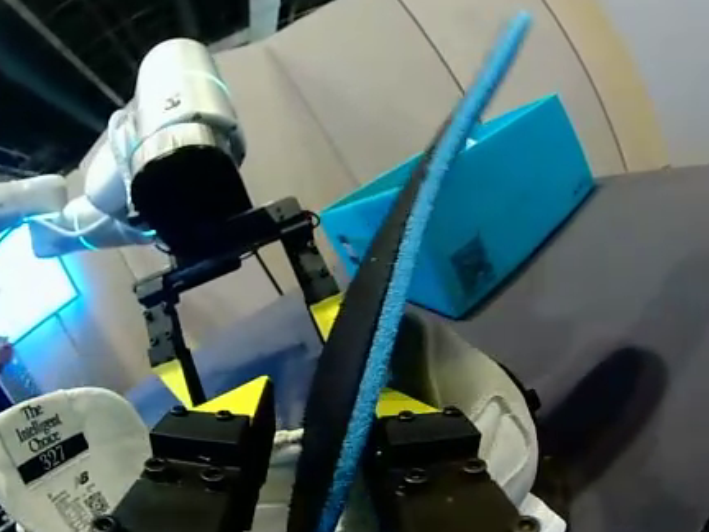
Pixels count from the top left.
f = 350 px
Query: The surface at (x=271, y=64) — depth? Roughly is fine.
Result: The depth of the surface at (x=271, y=64) is 1.6 m.
Query: Between the insole at pixel (x=391, y=294) and the surface at (x=258, y=20), what's the distance? Roughly is fine.
Result: The real-world distance between the insole at pixel (x=391, y=294) and the surface at (x=258, y=20) is approximately 5.8 m.
Query: Give an estimate of the distance between the surface at (x=590, y=163) and the surface at (x=271, y=64). Roughly is fine.
Result: Going straight from the surface at (x=590, y=163) to the surface at (x=271, y=64) covers 2.0 m.
